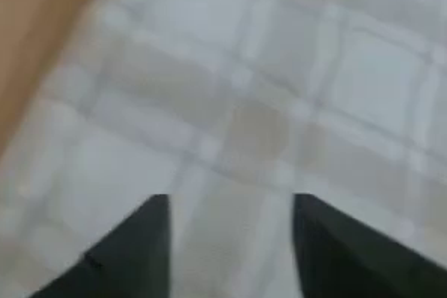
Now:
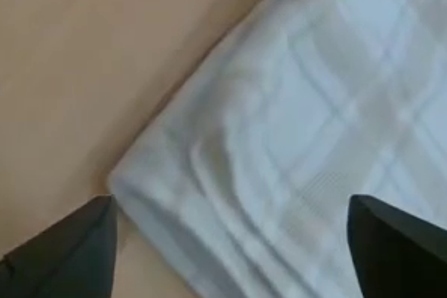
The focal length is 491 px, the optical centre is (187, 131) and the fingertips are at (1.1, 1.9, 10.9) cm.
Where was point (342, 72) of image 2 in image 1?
[175, 106]
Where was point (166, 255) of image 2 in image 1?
out of view
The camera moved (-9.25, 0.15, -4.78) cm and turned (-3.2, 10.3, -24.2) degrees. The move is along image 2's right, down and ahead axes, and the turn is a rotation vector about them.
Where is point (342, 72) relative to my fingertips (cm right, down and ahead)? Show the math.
Match in image 1: (175, 106)
Lens distortion: small
With the camera's turn undone = (175, 106) rotated by (3.2, -10.3, 24.2) degrees = (105, 57)
Shift in x = 105 - 342 = -237 px
Pixels from centre = 105 - 187 = -82 px
Depth = (focal length * move right - pixels from centre * move ahead) / shift = (491 * (-9.25) - (-82) * (-4.78)) / (-237) = (-4541.75 - 391.96) / (-237) = -4933.71 / (-237) = 20.8 cm
Right of the camera = (x - centre x) * depth / focal length = (342 - 187) * 20.8 / 491 = 6.6 cm
Down from the camera = (y - centre y) * depth / focal length = (72 - 131) * 20.8 / 491 = -2.5 cm
Offset = (right, down, depth) - fingertips = (6.6, -2.5, 20.8) - (1.1, 1.9, 10.9) = (5.5, -4.4, 9.9) cm
If I closed now, would that point be between the fingertips? no
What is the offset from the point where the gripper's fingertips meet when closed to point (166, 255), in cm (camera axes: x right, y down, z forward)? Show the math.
Match in image 1: out of view, so can't triangulate
Depth: about 15.8 cm
Right of the camera = (x - centre x) * depth / focal length = (166 - 187) * 15.8 / 491 = -0.7 cm
Down from the camera = (y - centre y) * depth / focal length = (255 - 131) * 15.8 / 491 = 4.0 cm
Offset = (right, down, depth) - fingertips = (-0.7, 4.0, 15.8) - (1.1, 1.9, 10.9) = (-1.8, 2.1, 4.9) cm
If I closed now, would that point be between the fingertips? no
